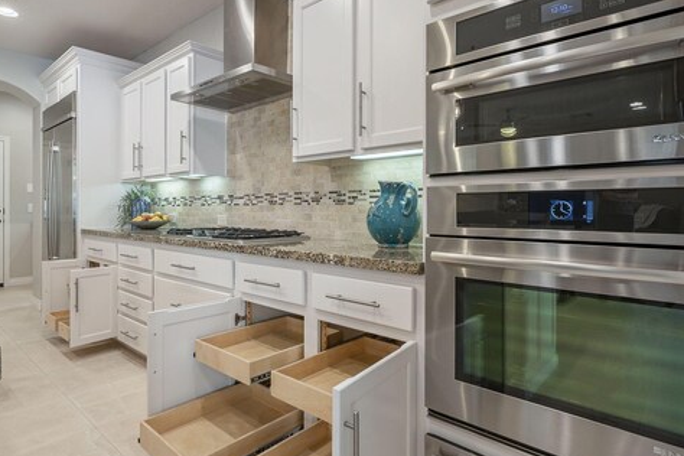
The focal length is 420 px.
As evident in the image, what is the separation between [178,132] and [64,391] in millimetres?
1913

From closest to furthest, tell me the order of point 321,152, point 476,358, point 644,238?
point 644,238
point 476,358
point 321,152

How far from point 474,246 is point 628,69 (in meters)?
0.58

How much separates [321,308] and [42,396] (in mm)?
1954

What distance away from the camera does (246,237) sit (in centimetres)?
230

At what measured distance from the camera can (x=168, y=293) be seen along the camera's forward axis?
8.50ft

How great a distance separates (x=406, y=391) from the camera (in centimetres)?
140

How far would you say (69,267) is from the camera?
11.4 ft

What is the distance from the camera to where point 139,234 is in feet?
9.43

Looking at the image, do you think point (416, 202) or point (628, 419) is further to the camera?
point (416, 202)

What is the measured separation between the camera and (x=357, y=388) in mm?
1142

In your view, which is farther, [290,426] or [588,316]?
[290,426]

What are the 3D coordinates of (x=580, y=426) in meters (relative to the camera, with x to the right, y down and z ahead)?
(0.60, 0.50, 1.13)

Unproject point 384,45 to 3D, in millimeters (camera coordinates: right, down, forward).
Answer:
(185, -813, 1845)

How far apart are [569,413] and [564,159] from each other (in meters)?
0.66

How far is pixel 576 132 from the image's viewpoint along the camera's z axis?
1.13 m

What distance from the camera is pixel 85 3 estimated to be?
10.6ft

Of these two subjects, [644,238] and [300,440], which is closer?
[644,238]

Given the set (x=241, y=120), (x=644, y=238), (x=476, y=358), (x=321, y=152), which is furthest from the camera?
(x=241, y=120)

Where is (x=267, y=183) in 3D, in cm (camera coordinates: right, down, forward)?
(-54, -32, 295)

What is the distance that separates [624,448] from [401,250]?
94 cm

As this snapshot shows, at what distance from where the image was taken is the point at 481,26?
4.13 ft

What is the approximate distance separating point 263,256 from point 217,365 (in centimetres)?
50
